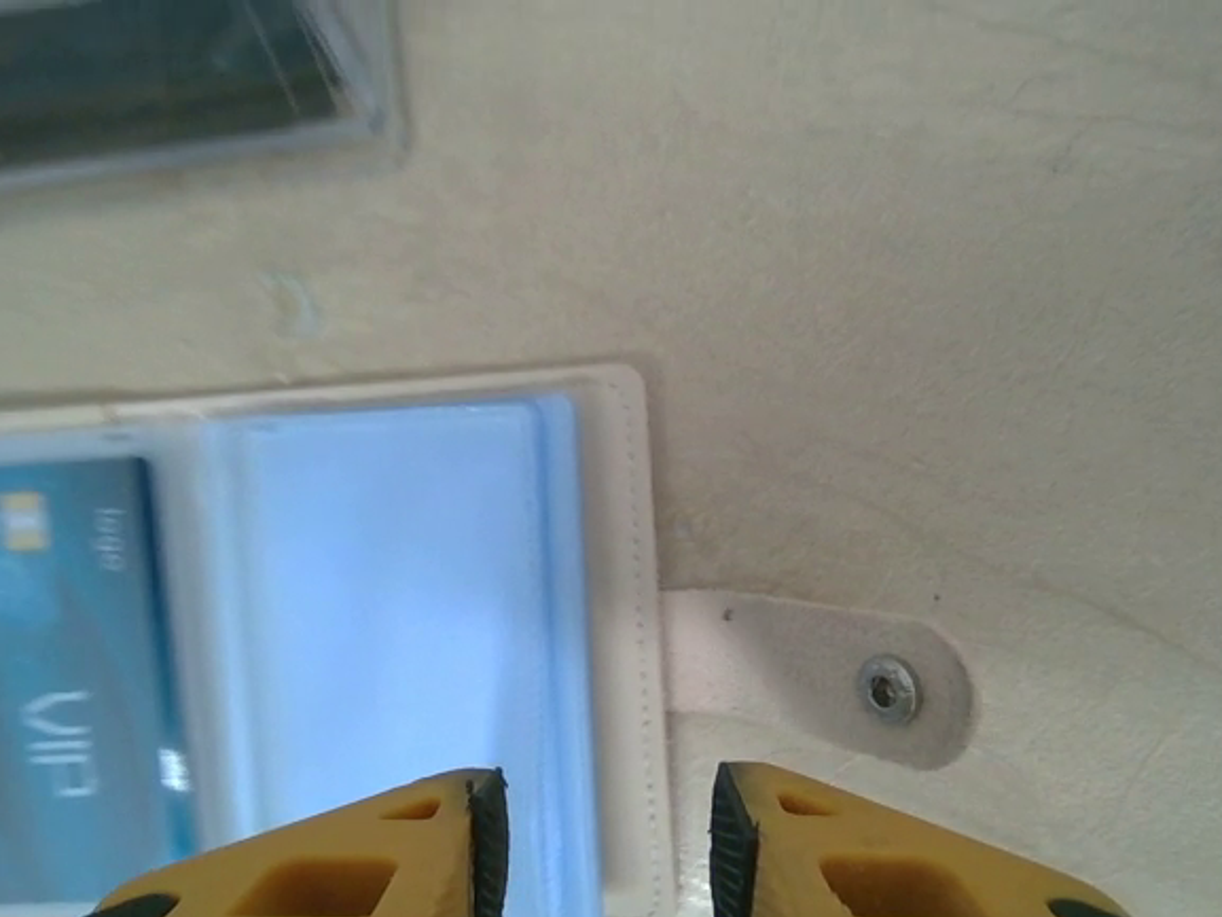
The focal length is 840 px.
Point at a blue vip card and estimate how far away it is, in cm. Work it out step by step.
Pixel: (62, 795)
Edge pixels: (38, 465), (66, 901)
Apparent size = sqrt((66 - 38)^2 + (901 - 465)^2) = 437 px
True size ≈ 8.7 cm
Depth = focal length * true size / apparent size = 840 * 8.7 / 437 = 16.7 cm
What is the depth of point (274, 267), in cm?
15.6
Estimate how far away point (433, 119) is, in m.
0.15
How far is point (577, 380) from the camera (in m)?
0.15
